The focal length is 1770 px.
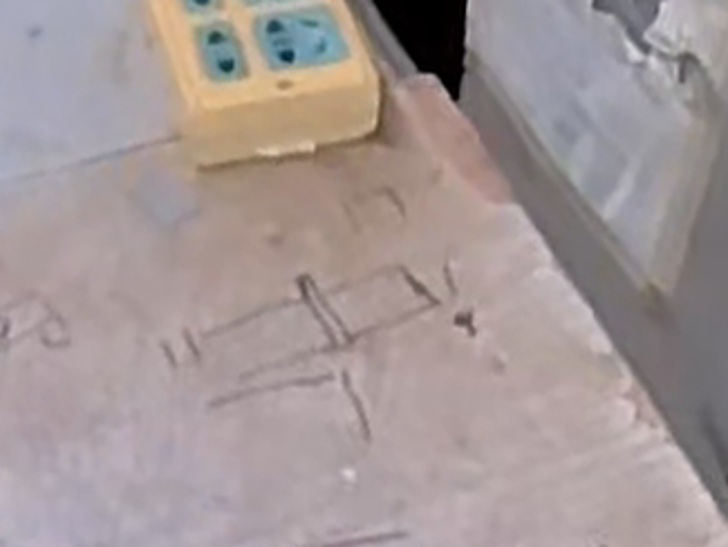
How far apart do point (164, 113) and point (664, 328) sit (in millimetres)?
274

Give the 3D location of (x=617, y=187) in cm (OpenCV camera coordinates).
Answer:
(12.0, -4.1, 84.3)

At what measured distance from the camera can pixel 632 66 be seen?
30.90 inches

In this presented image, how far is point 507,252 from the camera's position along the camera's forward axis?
0.68 meters

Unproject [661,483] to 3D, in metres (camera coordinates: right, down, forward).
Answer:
(0.102, 0.072, 0.618)

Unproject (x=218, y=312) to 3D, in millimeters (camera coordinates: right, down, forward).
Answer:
(-54, 14, 651)

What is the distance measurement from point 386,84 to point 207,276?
0.12 m

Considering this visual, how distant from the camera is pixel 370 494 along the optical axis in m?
0.61

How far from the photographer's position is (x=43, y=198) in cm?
68.1

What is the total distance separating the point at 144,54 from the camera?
2.377 ft

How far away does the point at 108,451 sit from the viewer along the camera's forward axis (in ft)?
2.00

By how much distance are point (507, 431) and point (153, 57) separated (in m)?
0.22

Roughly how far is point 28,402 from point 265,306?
0.309 feet

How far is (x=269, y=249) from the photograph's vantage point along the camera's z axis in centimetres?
67.0

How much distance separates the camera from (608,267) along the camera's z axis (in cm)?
86.7

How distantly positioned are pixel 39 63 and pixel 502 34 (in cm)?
27.3

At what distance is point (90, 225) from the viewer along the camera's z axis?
2.208 feet
